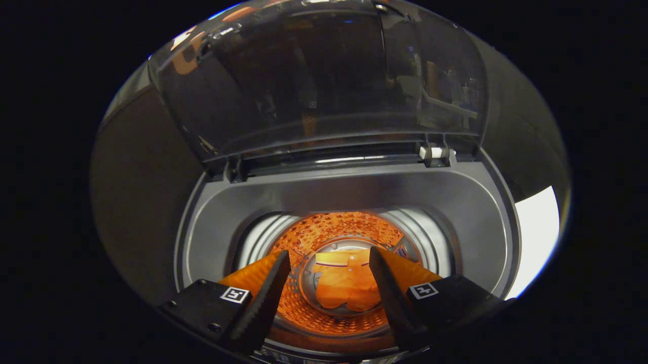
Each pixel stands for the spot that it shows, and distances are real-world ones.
The Euclidean distance from point (243, 120) to point (225, 199) measures 11 cm.
The actual distance between point (244, 145) and point (375, 117) is close to 15 cm.
The depth of point (225, 199) is 18 cm.
Looking through the camera, point (243, 120) is about 15 cm away.
The camera depth at point (375, 117) is 14 cm.
As the crow flies, point (268, 172) to point (449, 141) is 22 cm.
Point (449, 141) sits 15 cm from the camera.
The depth of point (356, 110) is 14 cm.
